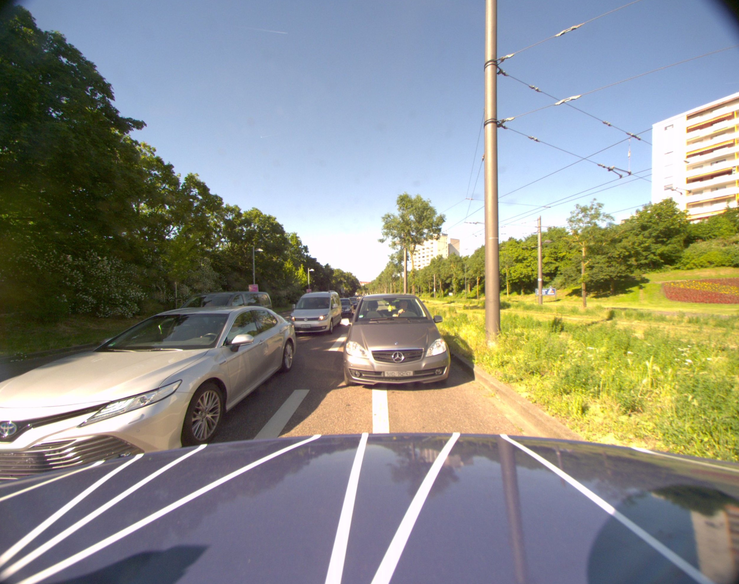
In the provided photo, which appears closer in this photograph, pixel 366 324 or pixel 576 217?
pixel 366 324

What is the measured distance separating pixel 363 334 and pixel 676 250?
54.0 metres

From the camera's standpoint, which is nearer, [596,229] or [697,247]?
[596,229]

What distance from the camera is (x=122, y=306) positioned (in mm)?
14624

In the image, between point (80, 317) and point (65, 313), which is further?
point (80, 317)

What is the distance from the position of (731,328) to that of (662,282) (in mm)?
32646

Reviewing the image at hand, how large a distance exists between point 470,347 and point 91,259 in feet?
68.0

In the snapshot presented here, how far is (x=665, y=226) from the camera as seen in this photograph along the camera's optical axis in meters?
34.6

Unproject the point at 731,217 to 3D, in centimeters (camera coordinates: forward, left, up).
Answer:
(3763, -4903, 1006)

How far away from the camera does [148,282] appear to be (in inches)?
692

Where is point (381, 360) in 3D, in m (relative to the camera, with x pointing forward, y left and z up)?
(4.00, -0.17, -1.02)

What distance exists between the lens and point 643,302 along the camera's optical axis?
30.8 metres

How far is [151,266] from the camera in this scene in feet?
64.1

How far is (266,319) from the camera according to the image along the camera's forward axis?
529cm

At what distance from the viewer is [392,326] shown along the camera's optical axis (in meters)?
4.91

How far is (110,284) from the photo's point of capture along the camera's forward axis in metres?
14.7

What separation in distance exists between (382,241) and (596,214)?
589 inches

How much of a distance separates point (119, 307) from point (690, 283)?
53650mm

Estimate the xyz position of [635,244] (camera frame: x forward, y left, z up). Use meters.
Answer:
(31.34, -30.27, 5.38)

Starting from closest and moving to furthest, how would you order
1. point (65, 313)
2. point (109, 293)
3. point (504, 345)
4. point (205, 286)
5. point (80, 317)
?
point (504, 345) < point (65, 313) < point (80, 317) < point (109, 293) < point (205, 286)

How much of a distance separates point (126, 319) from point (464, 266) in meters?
46.3

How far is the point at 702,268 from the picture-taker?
34.3 metres

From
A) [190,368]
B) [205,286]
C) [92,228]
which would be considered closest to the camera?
[190,368]
